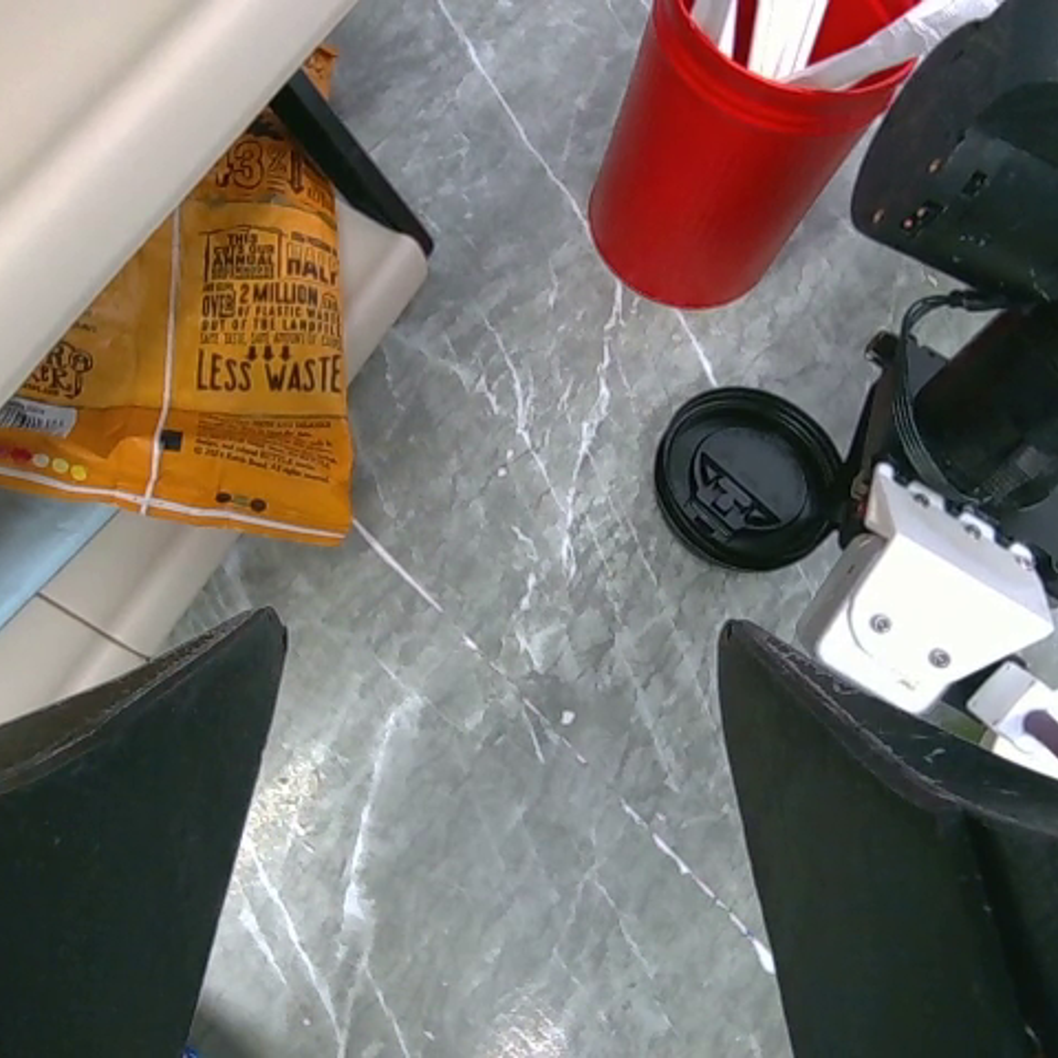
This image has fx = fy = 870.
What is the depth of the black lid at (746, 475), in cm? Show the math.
Physical size ~ 9.0 cm
Opposite edges: (732, 568), (760, 391)
Size in the image = sqrt((760 - 732)**2 + (568 - 391)**2) = 179 px
Distance from the camera = focal length * physical size / size in the image = 870 * 9.0 / 179 = 43.7 cm
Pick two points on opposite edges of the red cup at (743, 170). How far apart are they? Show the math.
Physical size ~ 9.9 cm
Opposite edges: (615, 129), (818, 195)
Size in the image = sqrt((818 - 615)**2 + (195 - 129)**2) = 213 px
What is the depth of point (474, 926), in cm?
36.8
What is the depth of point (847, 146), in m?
0.36
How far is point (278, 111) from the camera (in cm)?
38.5
